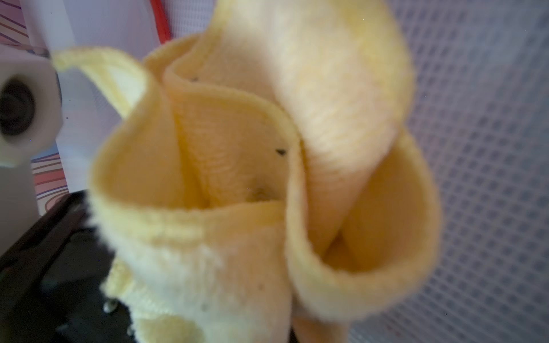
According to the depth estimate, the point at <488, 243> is 5.8 centimeters from the camera.
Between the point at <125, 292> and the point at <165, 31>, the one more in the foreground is the point at <125, 292>.
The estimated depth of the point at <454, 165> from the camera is 5.8 centimeters.
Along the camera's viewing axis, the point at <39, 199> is 43.9 centimeters out.
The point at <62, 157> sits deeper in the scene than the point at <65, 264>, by 30.7 centimeters.
